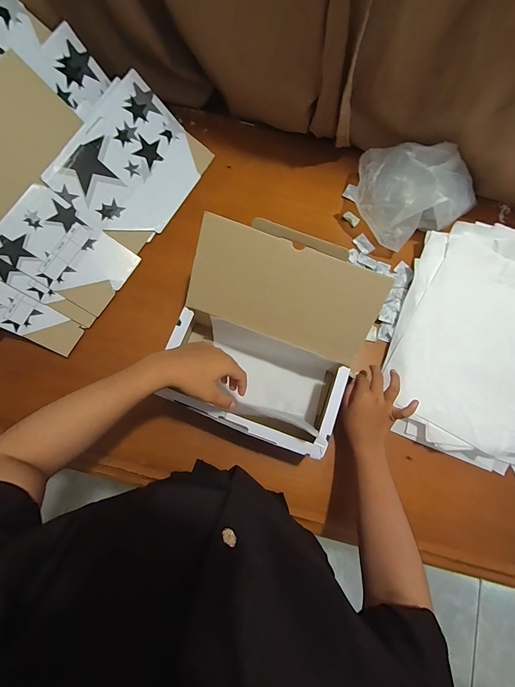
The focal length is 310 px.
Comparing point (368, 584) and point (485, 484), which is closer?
point (368, 584)

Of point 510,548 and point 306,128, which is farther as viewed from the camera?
point 306,128

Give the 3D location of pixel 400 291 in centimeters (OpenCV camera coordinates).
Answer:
(28.0, -10.2, 61.0)

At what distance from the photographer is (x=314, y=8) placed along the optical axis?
437mm

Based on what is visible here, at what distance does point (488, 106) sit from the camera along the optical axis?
1.570ft

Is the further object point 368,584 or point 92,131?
point 92,131

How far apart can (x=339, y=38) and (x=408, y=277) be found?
0.394m

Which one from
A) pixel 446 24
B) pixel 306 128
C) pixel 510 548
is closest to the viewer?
pixel 446 24

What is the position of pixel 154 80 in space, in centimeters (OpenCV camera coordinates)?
(-21.1, -53.3, 63.5)

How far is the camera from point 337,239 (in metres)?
0.643

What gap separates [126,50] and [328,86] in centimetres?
38.1

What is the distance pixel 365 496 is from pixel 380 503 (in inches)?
0.79

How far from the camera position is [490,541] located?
52.2 centimetres

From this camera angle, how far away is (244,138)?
2.282 feet

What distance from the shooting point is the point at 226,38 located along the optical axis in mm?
523

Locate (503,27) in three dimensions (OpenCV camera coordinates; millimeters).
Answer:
(312, -399, 397)

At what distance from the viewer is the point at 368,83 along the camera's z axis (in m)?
0.516

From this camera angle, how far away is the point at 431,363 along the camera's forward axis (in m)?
0.557

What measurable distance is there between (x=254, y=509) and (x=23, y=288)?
0.533 m

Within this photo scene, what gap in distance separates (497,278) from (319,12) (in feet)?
1.685

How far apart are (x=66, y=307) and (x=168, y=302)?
0.184m

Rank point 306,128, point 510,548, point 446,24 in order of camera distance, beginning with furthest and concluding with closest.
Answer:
point 306,128 → point 510,548 → point 446,24

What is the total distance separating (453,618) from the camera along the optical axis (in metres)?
1.135
